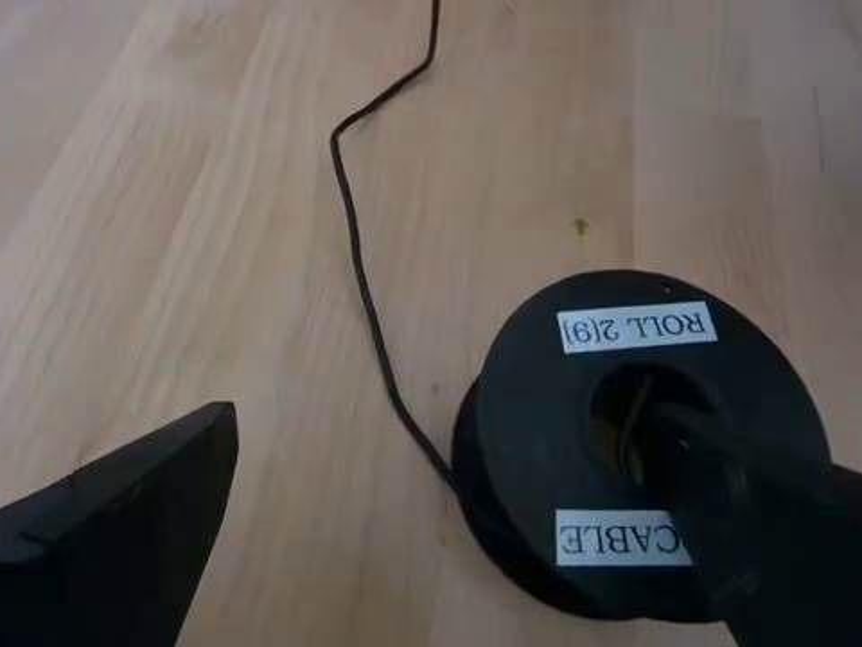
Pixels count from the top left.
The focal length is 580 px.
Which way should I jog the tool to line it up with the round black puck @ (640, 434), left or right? right
